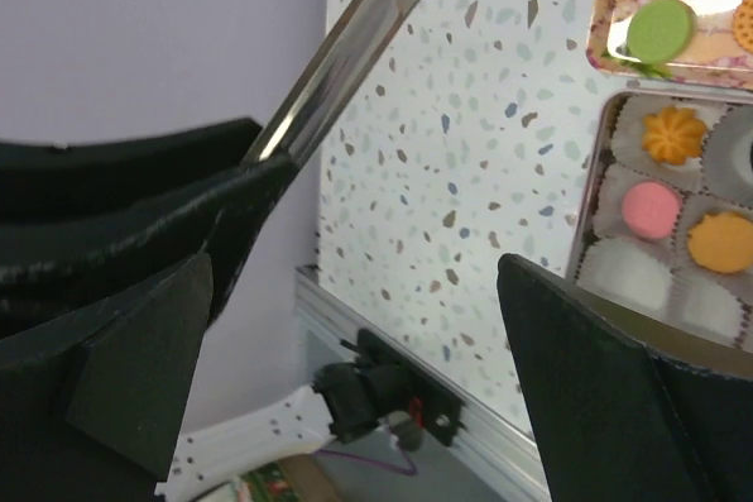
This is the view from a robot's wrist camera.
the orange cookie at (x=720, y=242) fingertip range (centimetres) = 30.7
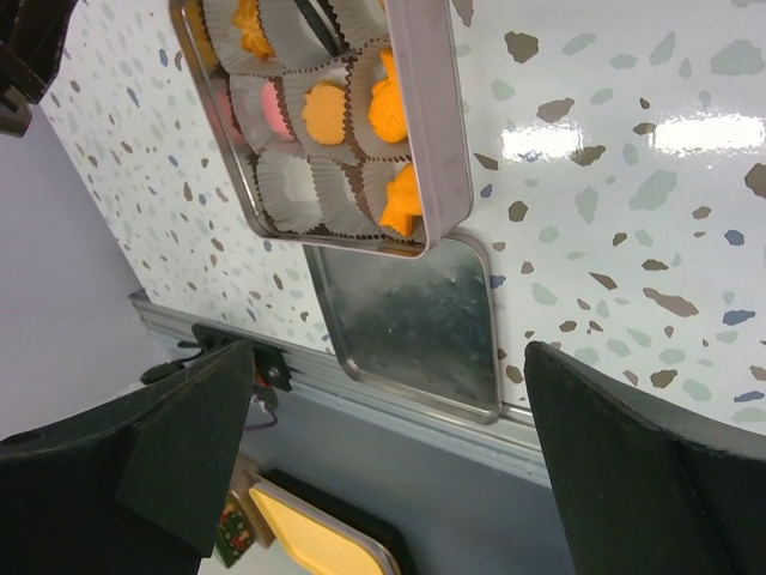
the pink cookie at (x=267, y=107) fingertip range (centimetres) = 29.1
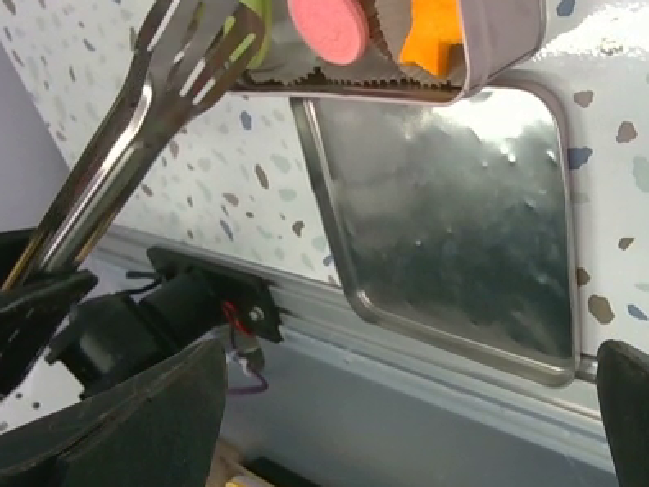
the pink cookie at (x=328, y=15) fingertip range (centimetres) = 20.5
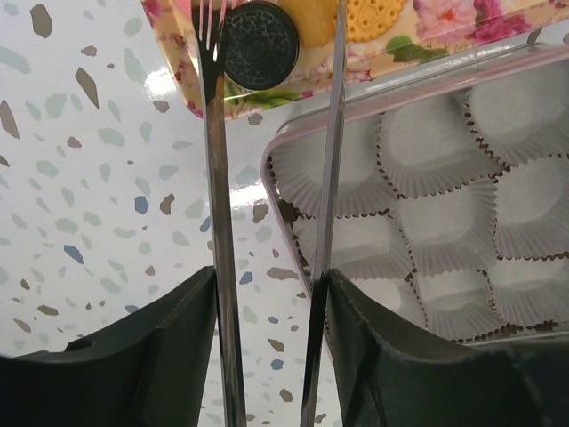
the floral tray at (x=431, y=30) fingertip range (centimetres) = 16.6
